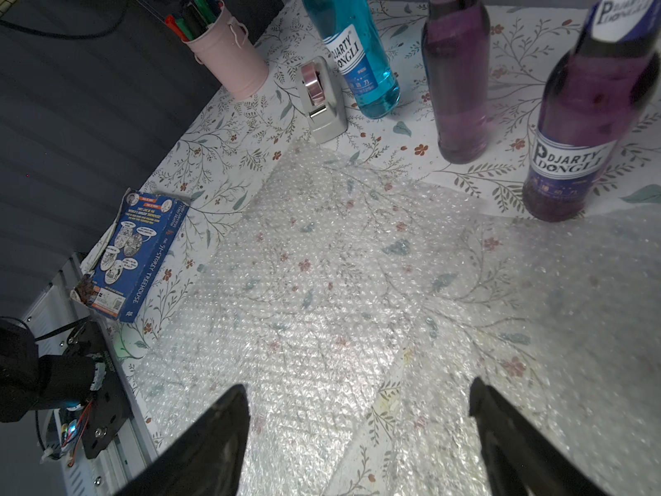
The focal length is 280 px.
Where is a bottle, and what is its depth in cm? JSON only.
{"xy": [342, 19], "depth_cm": 24.8}
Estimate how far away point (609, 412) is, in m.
0.204
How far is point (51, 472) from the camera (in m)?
0.367
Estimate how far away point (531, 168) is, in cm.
23.3
